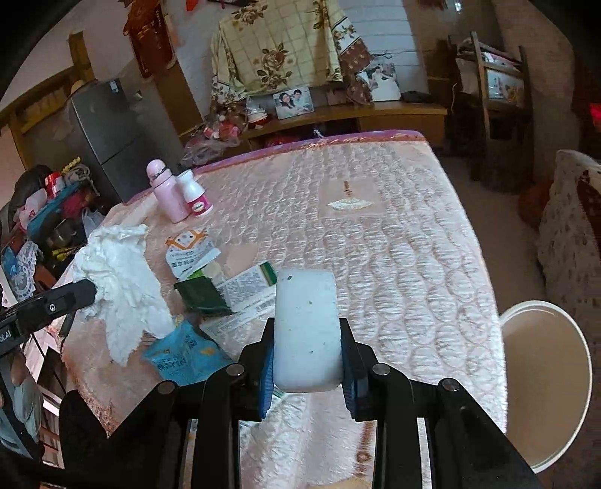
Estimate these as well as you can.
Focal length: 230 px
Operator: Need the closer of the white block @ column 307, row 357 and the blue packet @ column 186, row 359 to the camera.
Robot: The white block
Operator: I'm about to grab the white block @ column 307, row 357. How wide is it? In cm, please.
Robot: 2.8 centimetres
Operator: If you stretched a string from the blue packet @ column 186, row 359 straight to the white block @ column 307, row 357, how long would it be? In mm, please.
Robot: 143 millimetres
